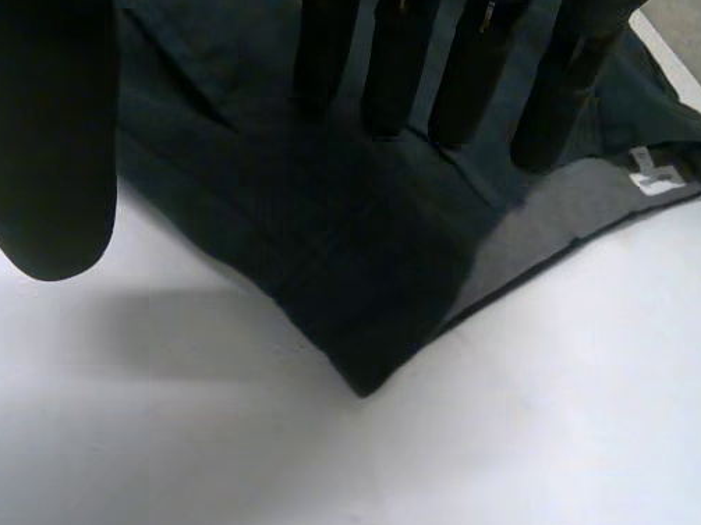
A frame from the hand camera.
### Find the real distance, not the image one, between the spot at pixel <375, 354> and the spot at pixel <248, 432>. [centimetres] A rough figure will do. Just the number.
5

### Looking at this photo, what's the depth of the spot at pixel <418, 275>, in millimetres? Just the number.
200

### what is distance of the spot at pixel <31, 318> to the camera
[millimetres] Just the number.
128

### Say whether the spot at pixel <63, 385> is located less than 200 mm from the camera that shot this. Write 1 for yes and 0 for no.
1

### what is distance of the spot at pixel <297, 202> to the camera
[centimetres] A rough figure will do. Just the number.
19

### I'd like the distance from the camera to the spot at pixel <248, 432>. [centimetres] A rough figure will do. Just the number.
14

